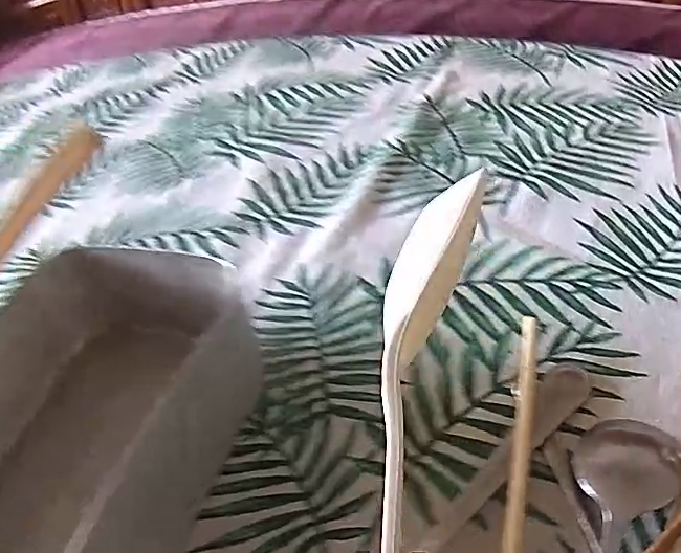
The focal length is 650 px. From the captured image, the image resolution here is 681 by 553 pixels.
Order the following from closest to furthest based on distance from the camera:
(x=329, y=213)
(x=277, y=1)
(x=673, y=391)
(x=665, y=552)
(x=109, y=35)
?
(x=665, y=552) → (x=673, y=391) → (x=329, y=213) → (x=277, y=1) → (x=109, y=35)

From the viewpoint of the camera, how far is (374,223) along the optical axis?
0.36 m

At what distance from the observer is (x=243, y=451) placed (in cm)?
25.3

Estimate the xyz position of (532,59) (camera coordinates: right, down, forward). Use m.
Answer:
(0.156, -0.190, 0.512)

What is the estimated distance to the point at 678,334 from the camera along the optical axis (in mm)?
262

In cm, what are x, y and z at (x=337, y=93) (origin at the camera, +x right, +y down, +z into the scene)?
(-0.4, -14.7, 50.4)

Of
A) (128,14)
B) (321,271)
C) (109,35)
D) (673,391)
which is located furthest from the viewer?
(128,14)

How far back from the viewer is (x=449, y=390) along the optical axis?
26.0 cm

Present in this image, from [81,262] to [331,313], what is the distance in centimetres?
12.5

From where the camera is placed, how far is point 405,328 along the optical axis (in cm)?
13.8

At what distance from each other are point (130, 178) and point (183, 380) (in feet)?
0.94

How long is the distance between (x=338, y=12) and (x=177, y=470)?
0.99 m

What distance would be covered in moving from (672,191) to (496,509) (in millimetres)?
235

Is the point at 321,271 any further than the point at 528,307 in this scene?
Yes

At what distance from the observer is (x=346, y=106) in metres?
0.48

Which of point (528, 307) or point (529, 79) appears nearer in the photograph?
point (528, 307)

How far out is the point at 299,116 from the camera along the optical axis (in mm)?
482

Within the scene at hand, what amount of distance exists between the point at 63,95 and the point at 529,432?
0.64m

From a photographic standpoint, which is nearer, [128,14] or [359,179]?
[359,179]

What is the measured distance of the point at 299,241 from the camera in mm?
356

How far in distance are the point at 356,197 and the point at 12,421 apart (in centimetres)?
22.5

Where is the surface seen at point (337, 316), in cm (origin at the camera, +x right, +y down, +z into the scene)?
(-0.1, 1.9, 30.4)

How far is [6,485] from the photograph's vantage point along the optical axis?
0.26 m
